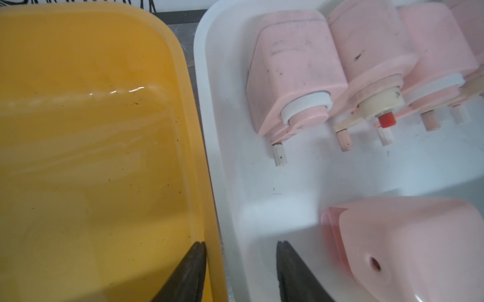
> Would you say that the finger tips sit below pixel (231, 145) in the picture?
Yes.
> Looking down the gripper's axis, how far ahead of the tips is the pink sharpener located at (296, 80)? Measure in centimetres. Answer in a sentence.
Along where the gripper points, the separation between its tips and the pink sharpener located at (296, 80) is 5.3 centimetres.
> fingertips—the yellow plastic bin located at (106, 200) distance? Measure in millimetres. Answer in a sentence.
The yellow plastic bin located at (106, 200) lies roughly 131 millimetres from the fingertips.
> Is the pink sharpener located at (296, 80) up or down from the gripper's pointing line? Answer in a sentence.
In the end effector's frame, the vertical direction toward the pink sharpener located at (296, 80) is up.
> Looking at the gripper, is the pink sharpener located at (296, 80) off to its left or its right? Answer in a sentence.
Relative to my fingers, the pink sharpener located at (296, 80) is on my right.
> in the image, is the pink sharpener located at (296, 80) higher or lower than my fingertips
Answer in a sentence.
In the image, the pink sharpener located at (296, 80) appears higher than the fingertips.
